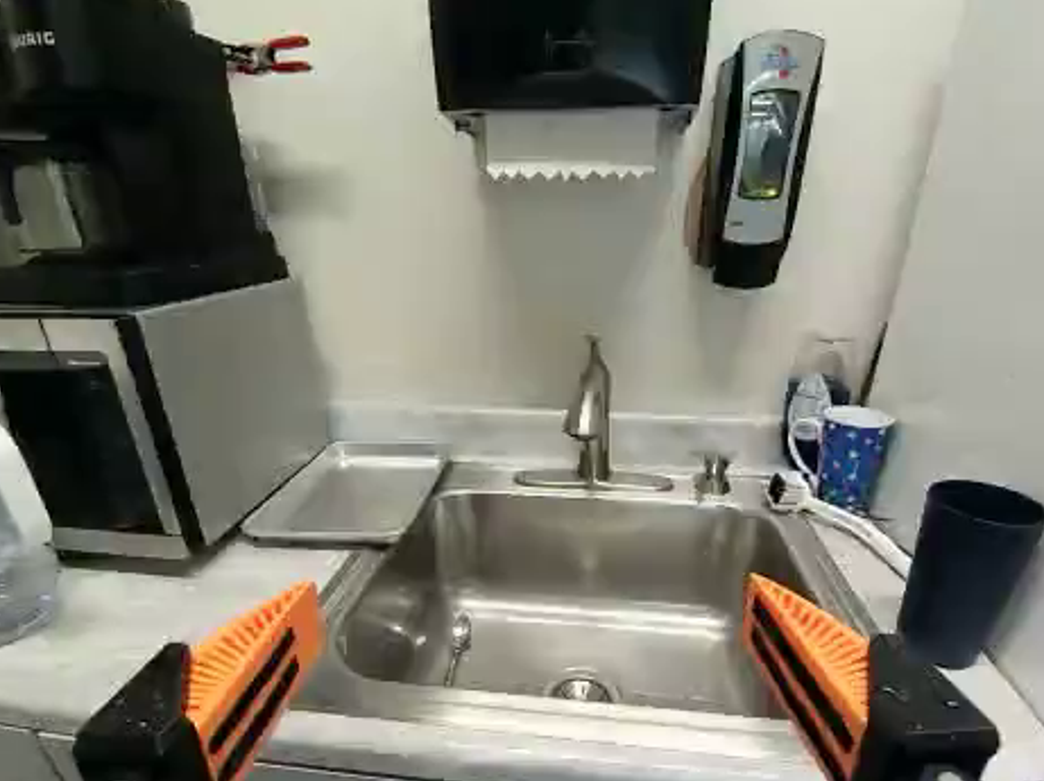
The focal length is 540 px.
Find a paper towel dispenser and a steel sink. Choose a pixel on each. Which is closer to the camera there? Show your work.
Paper towel dispenser: at (569, 5), depth ≈ 53.8 cm
Steel sink: at (576, 585), depth ≈ 90.0 cm
Depths: 53.8 < 90.0
Answer: paper towel dispenser
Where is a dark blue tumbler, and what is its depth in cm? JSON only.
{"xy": [972, 569], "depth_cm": 47.2}
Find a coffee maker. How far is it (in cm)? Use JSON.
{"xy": [125, 130], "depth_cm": 59.9}
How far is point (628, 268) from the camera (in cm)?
85.0
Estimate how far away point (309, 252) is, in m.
0.891
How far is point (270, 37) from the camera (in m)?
0.765
